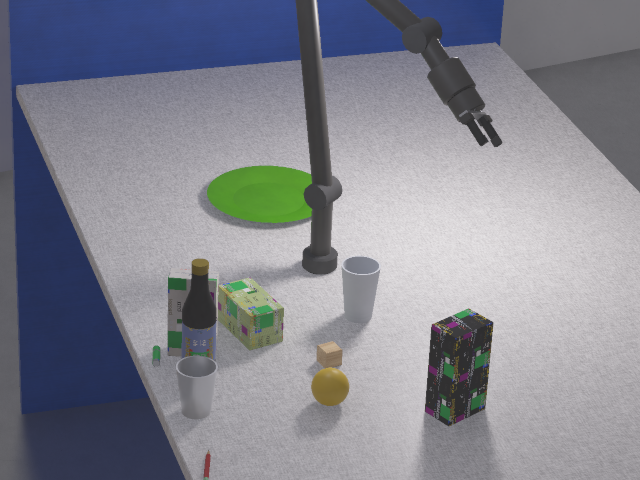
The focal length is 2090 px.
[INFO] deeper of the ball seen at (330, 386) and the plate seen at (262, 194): The plate.
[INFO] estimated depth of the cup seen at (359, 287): 385 cm.
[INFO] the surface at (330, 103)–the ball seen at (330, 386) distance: 127 cm.
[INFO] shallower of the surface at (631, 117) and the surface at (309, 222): The surface at (309, 222).
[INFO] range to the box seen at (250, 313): 377 cm.
